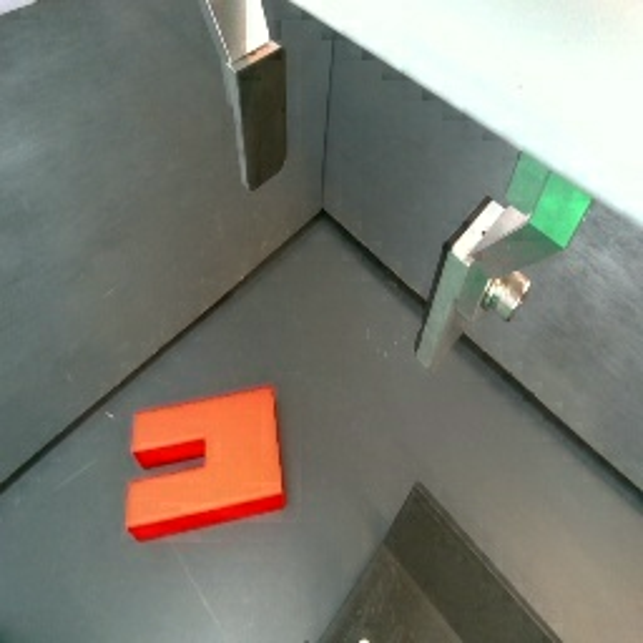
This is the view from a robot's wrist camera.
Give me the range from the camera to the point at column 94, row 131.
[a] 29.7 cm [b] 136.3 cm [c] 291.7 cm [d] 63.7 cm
a

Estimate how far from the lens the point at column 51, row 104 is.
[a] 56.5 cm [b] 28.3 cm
b

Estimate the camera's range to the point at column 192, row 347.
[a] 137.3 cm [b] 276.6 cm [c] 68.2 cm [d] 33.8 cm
d

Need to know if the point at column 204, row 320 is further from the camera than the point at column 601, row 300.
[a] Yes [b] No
a

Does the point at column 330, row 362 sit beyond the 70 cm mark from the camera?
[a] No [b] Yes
a

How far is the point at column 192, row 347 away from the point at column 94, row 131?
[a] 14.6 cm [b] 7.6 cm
a

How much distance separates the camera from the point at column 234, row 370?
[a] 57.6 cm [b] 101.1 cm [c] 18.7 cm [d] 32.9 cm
d

